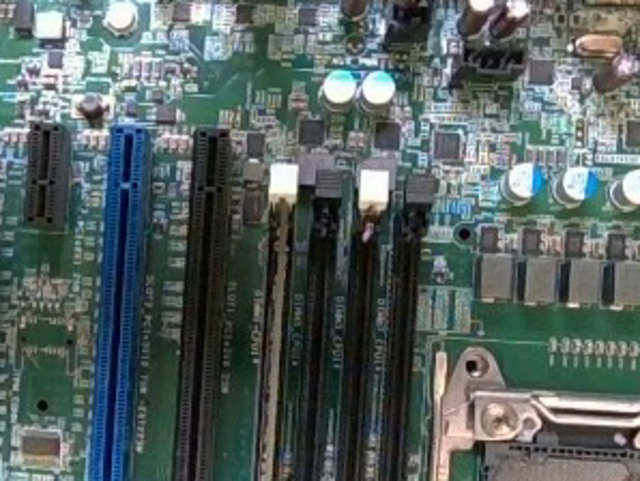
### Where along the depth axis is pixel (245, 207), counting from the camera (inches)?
8.4in.

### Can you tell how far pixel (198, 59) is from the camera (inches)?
8.6in.

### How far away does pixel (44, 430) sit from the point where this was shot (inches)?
8.0in.

